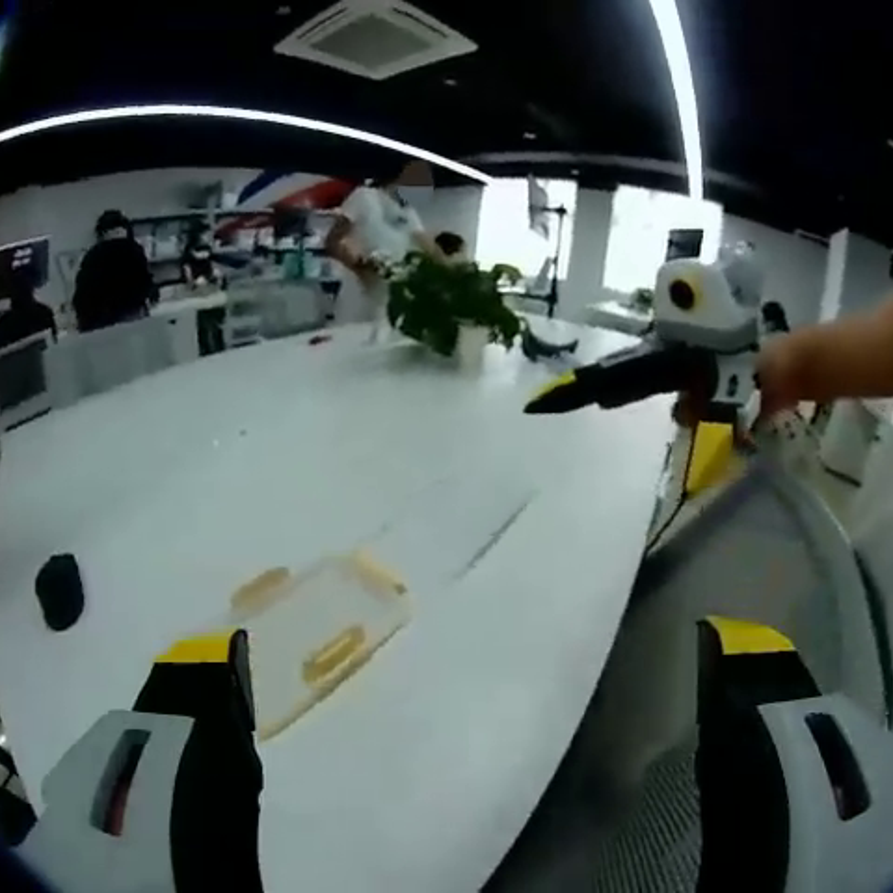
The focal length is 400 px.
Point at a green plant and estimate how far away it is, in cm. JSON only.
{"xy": [438, 298], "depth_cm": 85.8}
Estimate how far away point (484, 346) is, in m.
0.924
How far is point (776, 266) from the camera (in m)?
3.655
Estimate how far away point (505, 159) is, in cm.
446.0
